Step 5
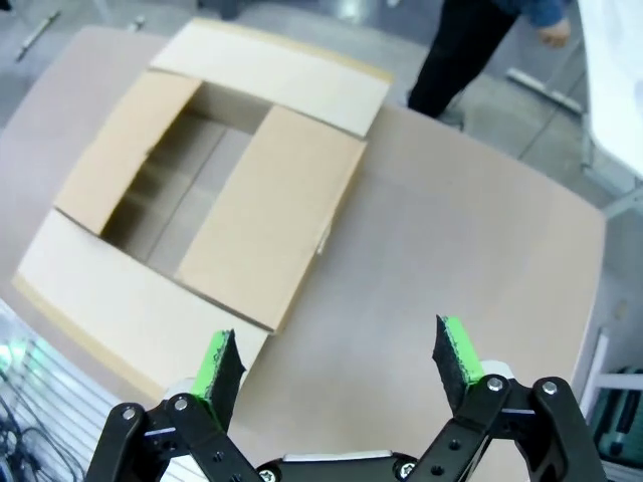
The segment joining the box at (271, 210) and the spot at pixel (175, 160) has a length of 236 mm.
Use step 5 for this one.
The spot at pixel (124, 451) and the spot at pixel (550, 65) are 2142 mm apart.
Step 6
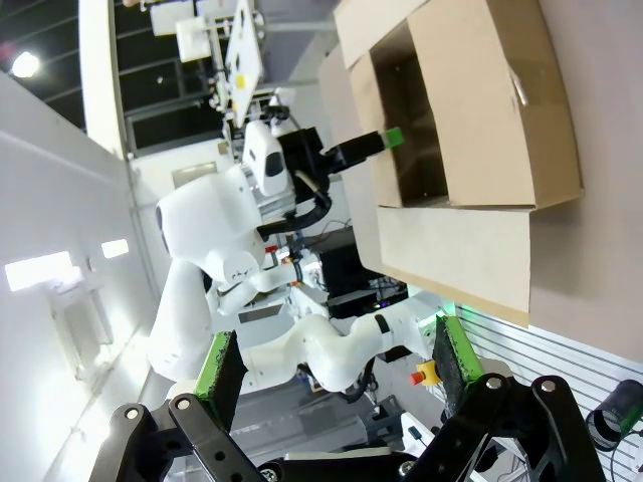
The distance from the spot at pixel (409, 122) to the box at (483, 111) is 316 mm.
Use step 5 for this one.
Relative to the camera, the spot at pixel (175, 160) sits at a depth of 530 mm.
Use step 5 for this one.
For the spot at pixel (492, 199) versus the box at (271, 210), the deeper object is the spot at pixel (492, 199).
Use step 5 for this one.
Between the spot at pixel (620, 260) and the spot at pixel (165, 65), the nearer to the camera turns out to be the spot at pixel (165, 65).
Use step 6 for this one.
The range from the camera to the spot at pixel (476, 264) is 410 mm.
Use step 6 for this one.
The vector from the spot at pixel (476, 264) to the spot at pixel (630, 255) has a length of 189 mm.
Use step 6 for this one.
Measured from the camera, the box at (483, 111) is 337 mm away.
